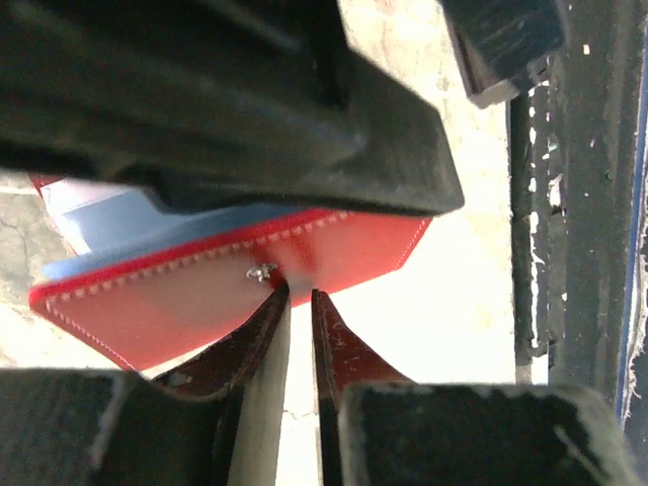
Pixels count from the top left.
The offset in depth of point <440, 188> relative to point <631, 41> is -10.9 centimetres.
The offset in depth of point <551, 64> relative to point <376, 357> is 9.6 centimetres.
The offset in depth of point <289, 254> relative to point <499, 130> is -5.6 centimetres.
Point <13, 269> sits 14.5 centimetres from the camera.
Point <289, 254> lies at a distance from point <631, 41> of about 17.9 centimetres.
